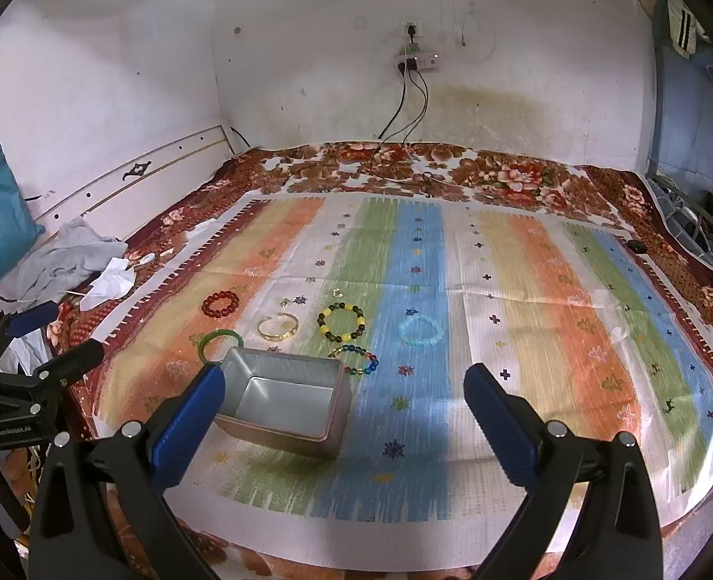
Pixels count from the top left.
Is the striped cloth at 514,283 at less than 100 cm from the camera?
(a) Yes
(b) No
a
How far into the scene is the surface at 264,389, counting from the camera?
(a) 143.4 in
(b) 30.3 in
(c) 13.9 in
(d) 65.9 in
c
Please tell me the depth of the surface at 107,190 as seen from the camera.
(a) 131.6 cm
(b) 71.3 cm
b
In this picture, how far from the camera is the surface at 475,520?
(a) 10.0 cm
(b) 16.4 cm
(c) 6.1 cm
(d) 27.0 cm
b
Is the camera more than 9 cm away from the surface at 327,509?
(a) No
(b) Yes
b
